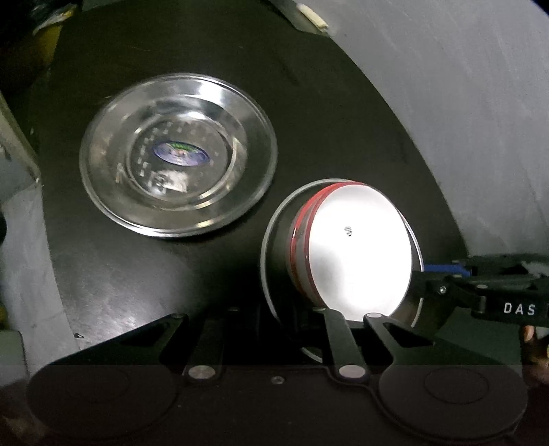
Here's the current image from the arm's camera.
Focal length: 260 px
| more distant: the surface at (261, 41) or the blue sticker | surface at (261, 41) |
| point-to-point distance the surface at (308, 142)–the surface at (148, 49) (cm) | 25 |
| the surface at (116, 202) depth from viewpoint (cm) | 16 |
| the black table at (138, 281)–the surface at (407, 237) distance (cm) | 20 |
